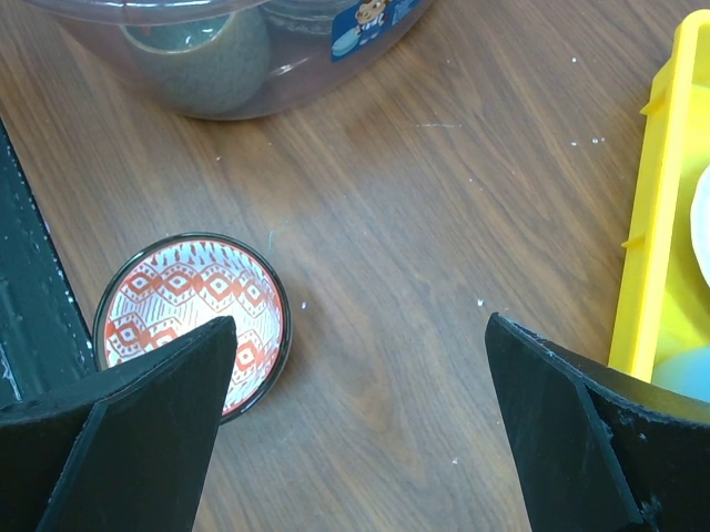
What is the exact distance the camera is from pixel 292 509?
12.52 inches

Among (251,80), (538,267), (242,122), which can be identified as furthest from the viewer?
(242,122)

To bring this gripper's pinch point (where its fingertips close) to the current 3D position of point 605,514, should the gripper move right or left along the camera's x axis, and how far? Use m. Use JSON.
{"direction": "right", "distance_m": 0.045}

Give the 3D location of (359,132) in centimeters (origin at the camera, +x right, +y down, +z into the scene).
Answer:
(-0.3, -12.4, 38.3)

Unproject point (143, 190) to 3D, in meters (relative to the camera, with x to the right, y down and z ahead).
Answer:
(-0.190, -0.072, 0.374)

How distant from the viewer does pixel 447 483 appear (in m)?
0.320

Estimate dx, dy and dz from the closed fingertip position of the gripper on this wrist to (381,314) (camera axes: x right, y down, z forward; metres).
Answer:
(0.015, 0.015, 0.199)

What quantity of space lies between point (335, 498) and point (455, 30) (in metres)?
0.417

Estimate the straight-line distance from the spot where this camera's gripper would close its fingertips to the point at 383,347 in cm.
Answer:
19.8

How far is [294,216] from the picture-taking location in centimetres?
36.7

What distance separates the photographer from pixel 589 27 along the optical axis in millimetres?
404

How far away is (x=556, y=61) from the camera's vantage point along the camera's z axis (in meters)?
0.397

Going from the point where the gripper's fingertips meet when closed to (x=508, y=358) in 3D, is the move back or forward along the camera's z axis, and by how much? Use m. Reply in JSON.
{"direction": "back", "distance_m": 0.023}

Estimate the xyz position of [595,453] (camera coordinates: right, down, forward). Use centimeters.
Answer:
(4.3, 3.3, 8.0)

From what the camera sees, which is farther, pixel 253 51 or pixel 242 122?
pixel 242 122

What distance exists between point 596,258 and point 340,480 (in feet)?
0.880

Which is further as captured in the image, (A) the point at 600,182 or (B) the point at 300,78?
(A) the point at 600,182

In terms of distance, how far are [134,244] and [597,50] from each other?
448 millimetres

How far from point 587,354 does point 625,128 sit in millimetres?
204

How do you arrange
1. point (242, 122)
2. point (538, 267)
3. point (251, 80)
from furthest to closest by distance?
point (242, 122), point (538, 267), point (251, 80)

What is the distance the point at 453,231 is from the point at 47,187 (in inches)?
13.88

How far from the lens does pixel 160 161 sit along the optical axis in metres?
0.380

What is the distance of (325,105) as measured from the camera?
0.390 m

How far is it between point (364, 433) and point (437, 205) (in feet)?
0.632

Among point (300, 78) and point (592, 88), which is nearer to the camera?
point (300, 78)

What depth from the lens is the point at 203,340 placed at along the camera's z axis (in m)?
0.119

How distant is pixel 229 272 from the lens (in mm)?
320
